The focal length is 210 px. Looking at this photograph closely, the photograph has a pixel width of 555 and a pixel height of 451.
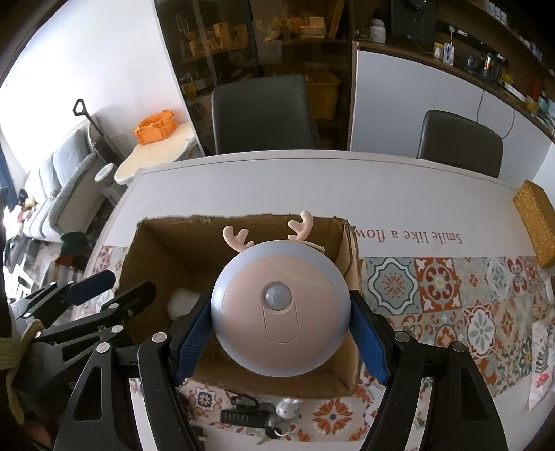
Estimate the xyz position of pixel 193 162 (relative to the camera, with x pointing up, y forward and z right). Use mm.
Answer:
(213, 538, -245)

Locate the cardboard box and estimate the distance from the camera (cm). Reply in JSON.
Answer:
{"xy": [163, 243], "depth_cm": 25.3}

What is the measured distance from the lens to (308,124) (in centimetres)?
71.9

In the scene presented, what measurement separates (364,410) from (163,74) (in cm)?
179.7

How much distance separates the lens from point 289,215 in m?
0.204

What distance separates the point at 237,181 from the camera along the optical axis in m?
0.466

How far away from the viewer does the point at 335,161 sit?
1.553ft

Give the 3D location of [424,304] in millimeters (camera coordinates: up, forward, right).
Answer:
(-104, 274, 228)

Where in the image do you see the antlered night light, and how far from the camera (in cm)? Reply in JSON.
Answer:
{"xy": [279, 312], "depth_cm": 9.0}

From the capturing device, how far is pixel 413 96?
62.8cm

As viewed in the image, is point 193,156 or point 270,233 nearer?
point 270,233

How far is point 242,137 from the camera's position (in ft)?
2.491

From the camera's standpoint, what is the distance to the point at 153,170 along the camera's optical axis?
0.555 m

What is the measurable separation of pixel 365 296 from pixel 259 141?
2.271ft

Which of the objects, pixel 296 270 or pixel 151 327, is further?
pixel 151 327

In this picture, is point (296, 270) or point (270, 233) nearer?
point (296, 270)

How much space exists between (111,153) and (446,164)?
83.44 inches

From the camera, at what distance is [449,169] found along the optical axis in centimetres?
43.6

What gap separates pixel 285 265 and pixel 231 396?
262 millimetres
